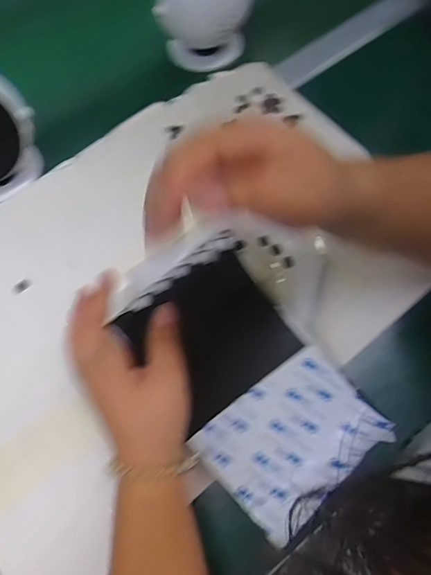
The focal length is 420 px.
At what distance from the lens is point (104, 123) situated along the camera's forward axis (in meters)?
0.945

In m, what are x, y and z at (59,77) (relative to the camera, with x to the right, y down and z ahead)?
(-0.334, -0.452, 0.910)

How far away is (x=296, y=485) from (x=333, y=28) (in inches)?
36.28

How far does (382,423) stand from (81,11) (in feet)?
2.880

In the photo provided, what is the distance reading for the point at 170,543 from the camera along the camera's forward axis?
269 millimetres

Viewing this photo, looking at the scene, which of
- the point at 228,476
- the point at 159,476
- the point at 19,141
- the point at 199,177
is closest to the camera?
the point at 199,177

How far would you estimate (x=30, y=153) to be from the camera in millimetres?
464

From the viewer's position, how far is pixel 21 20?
0.849m

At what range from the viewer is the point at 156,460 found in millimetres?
272

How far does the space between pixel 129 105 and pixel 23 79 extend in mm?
255

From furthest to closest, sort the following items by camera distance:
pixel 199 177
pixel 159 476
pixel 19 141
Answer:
pixel 19 141
pixel 159 476
pixel 199 177

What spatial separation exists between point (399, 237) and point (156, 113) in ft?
0.992

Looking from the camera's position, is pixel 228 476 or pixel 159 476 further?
pixel 228 476

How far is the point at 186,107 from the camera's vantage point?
523mm

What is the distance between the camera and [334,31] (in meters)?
0.896

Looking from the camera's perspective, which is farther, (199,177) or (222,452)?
(222,452)

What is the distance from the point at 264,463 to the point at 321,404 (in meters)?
0.065

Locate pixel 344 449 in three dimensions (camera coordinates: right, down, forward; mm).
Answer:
(100, 126, 328)

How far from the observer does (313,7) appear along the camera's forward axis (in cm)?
94.6

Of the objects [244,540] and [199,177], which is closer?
[199,177]

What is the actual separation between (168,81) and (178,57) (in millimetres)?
335

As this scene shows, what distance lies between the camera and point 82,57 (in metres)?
0.862

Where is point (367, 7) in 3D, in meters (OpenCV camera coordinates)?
(0.270, -0.498, 0.752)
